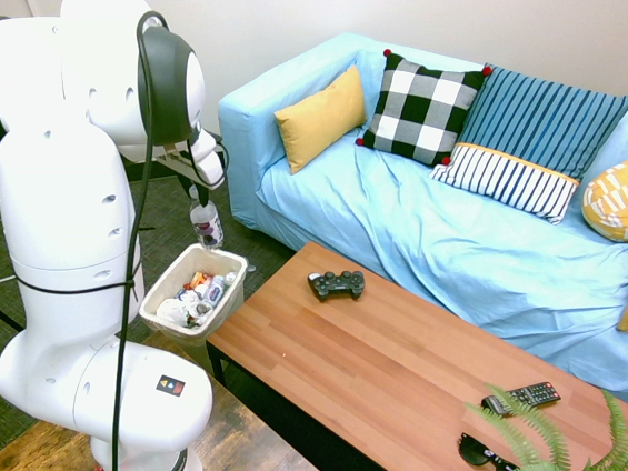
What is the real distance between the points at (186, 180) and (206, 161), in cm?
14.4
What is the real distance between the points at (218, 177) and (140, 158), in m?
0.188
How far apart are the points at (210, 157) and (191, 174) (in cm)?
7.9
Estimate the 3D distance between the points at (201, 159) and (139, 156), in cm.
14.1
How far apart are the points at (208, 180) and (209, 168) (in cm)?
2.7
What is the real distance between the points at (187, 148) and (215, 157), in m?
0.116
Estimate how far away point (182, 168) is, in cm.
95.8
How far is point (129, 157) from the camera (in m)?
0.769
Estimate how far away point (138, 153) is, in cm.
76.8
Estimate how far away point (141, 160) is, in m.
0.788
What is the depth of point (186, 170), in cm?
95.5
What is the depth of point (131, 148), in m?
0.755
